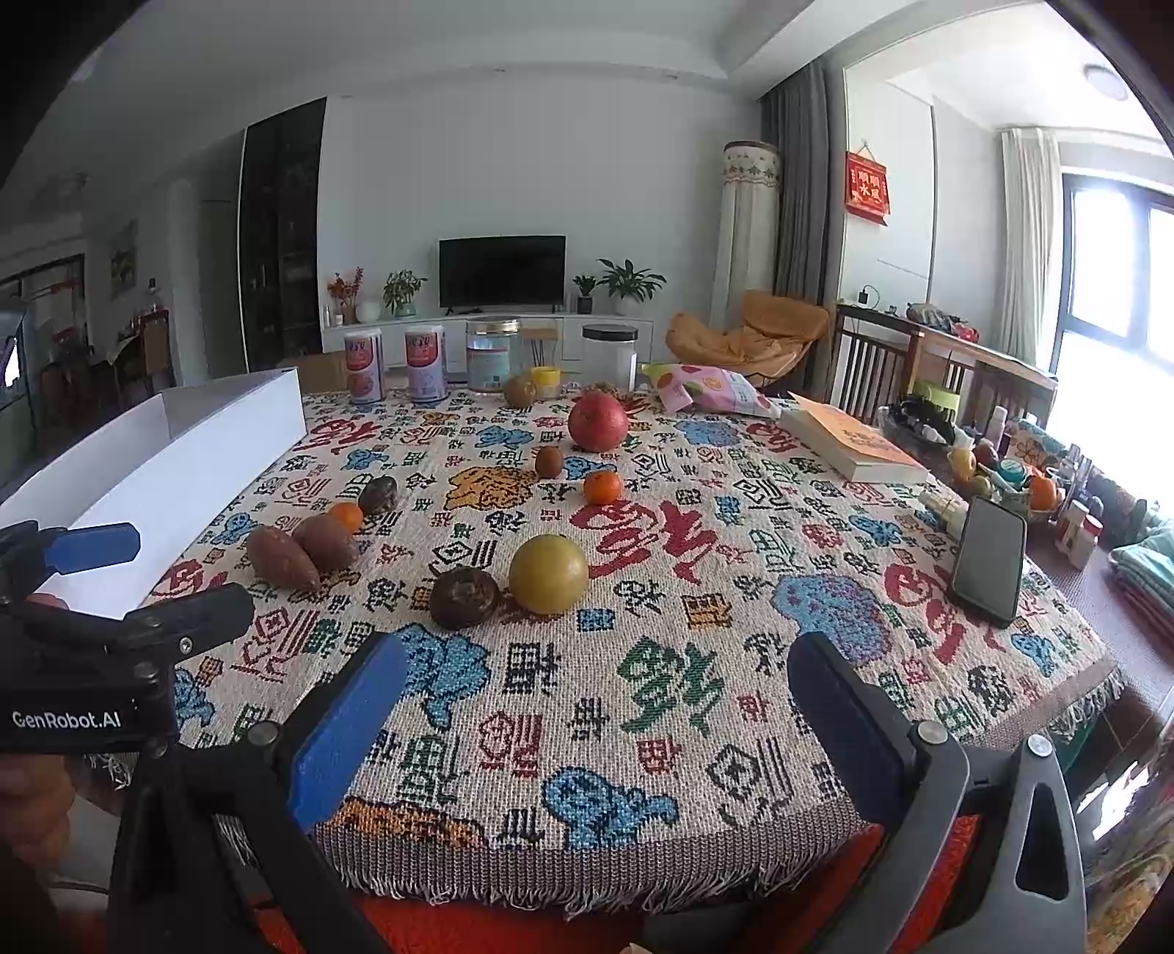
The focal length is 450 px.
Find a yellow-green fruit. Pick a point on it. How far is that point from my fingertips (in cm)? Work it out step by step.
Where the fingertips would meet: at (597, 629), depth ≈ 12.9 cm
Yellow-green fruit: at (549, 573), depth ≈ 26.7 cm
Forward = object depth - fingertip depth = 26.7 - 12.9 = 13.8 cm
Right of the fingertips ≈ -2.8 cm
Down from the fingertips ≈ 0.5 cm
Straight-line distance = √(forward² + right² + down²) = √(13.8² + (-2.8)² + 0.5²) = 14.1 cm
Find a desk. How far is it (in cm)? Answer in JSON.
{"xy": [661, 823], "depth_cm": 16.4}
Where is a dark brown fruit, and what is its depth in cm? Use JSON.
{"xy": [464, 599], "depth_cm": 26.3}
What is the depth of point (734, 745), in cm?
20.1
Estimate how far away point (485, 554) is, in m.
0.339
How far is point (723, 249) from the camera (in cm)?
256.1
